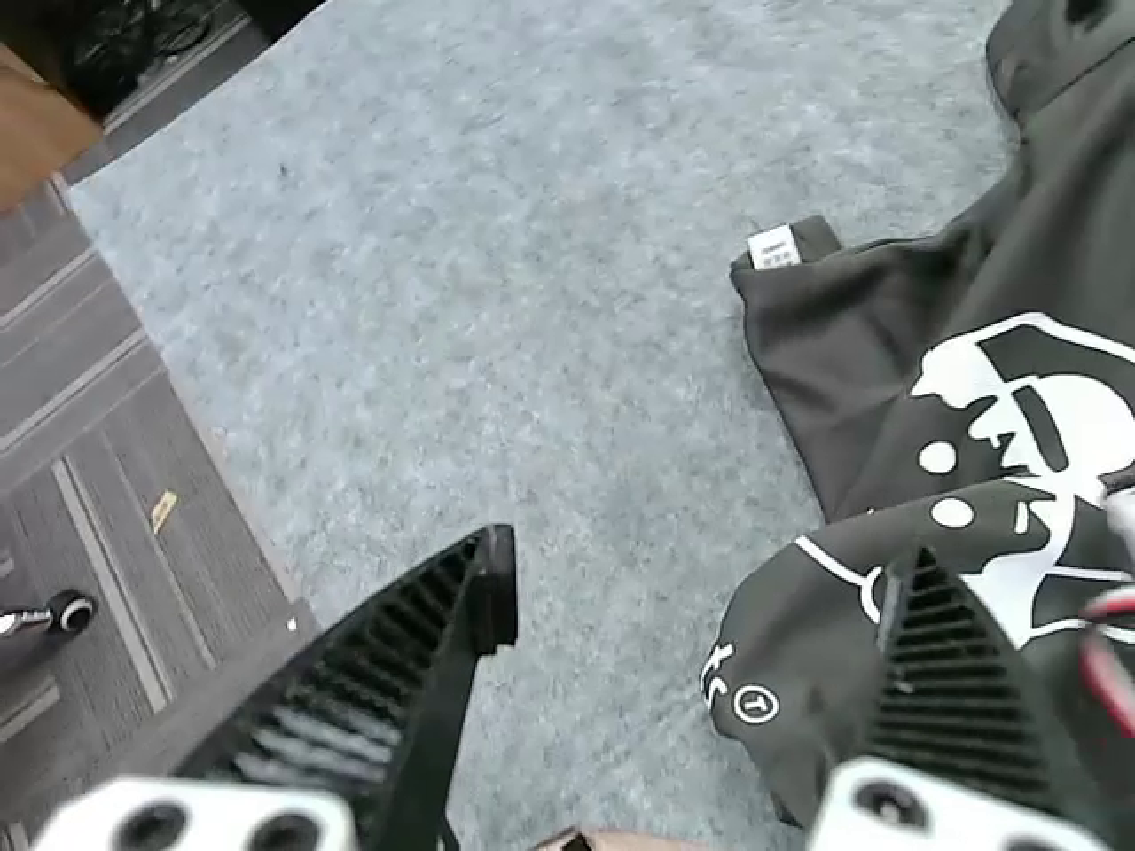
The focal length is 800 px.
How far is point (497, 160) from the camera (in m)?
0.35
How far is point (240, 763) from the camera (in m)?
0.08
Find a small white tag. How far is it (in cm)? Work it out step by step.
Location: (774, 249)
Endpoints: (751, 256), (795, 243)
Size in the image = sqrt((795 - 751)^2 + (256 - 243)^2) = 46 px
Real size: about 1.6 cm
Depth = focal length * real size / size in the image = 800 * 1.6 / 46 = 27.8 cm
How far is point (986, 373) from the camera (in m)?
0.26
